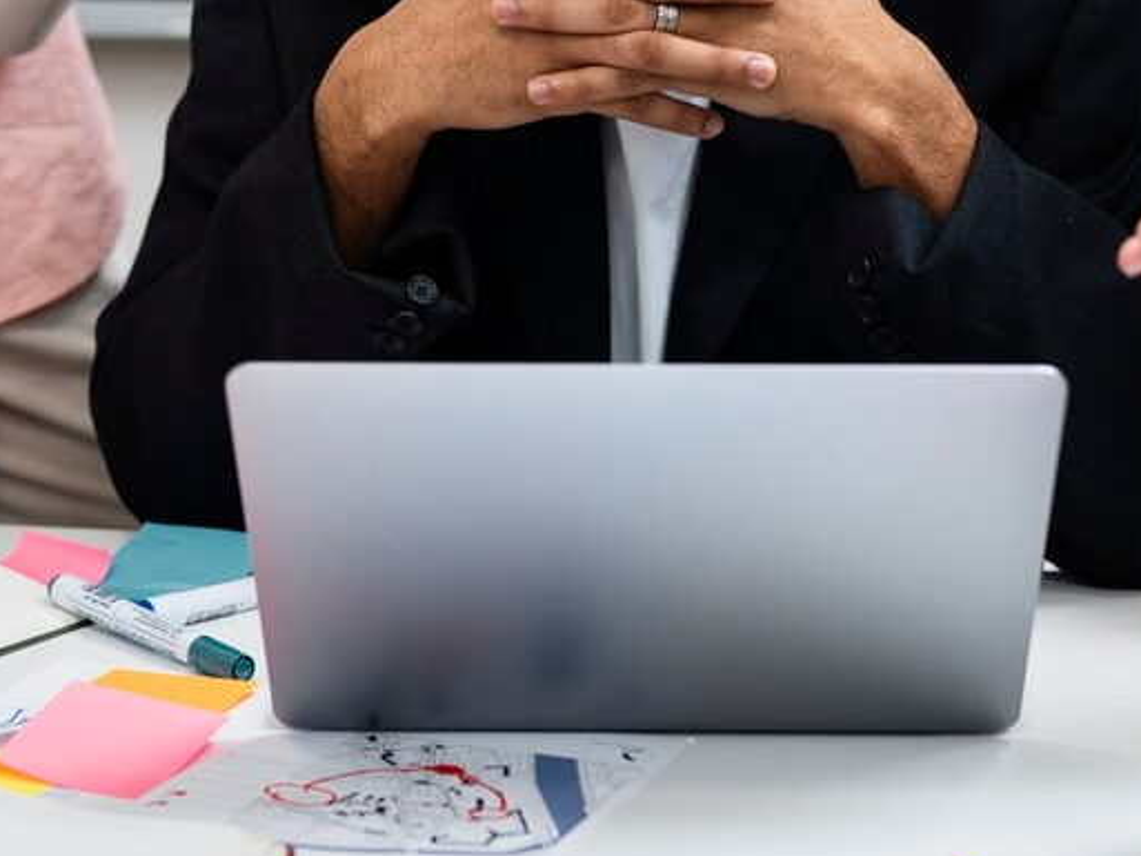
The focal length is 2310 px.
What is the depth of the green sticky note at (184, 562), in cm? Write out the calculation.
Edge pixels: (100, 584), (249, 550)
True size ≈ 8.4 cm
Apparent size = √((249 − 100)² + (584 − 550)²) = 153 px
Distance from the camera = focal length × true size ÷ apparent size = 2310 × 8.4 ÷ 153 = 126.8 cm
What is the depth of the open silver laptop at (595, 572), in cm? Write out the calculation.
Edge pixels: (248, 546), (1046, 551)
True size ≈ 32.7 cm
Apparent size = √((1046 − 248)² + (551 − 546)²) = 798 px
Distance from the camera = focal length × true size ÷ apparent size = 2310 × 32.7 ÷ 798 = 94.7 cm
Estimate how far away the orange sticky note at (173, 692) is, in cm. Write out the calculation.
Edge pixels: (99, 675), (246, 700)
True size ≈ 7.1 cm
Apparent size = √((246 − 99)² + (700 − 675)²) = 149 px
Distance from the camera = focal length × true size ÷ apparent size = 2310 × 7.1 ÷ 149 = 110.1 cm
